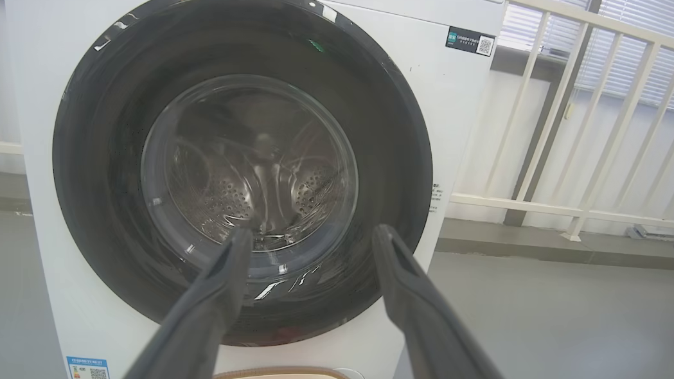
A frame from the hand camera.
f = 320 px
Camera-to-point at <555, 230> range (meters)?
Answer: Depth: 1.70 m.
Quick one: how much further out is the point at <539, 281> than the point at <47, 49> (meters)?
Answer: 0.95 m farther.
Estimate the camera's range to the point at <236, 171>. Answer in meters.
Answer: About 0.45 m from the camera.
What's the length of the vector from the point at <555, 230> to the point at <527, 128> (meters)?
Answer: Just about 0.61 m.
